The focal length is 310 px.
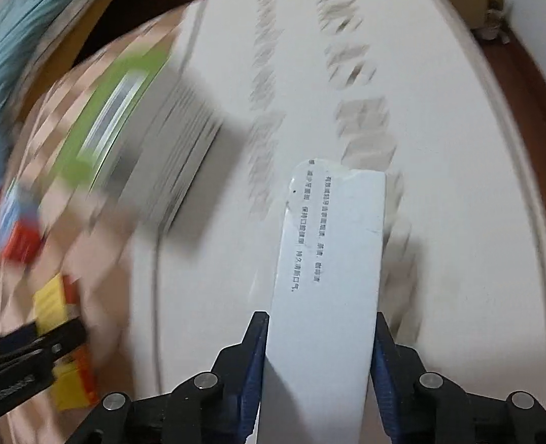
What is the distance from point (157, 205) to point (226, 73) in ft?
0.396

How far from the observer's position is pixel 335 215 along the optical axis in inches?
3.71

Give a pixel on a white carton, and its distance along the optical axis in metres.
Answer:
(325,318), 0.085 metres

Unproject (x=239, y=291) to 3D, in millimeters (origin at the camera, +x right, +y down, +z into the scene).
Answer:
(-19, 38, 168)

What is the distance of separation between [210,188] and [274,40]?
133 mm

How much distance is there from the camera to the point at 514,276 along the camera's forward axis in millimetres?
122

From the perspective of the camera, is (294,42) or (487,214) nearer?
(487,214)

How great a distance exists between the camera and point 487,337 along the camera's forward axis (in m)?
0.118

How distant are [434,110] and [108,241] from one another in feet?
0.791

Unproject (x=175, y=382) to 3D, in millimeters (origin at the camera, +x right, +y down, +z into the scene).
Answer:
(-61, 94, 164)

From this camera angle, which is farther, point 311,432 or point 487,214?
point 487,214

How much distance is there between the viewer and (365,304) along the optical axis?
85mm

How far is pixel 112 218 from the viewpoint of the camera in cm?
22.0

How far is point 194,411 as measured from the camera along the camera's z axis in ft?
0.203

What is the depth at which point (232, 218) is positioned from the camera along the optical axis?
18.3 cm

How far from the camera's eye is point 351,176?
9.8cm

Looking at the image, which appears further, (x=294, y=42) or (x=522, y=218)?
(x=294, y=42)

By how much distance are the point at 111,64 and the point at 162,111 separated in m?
0.243
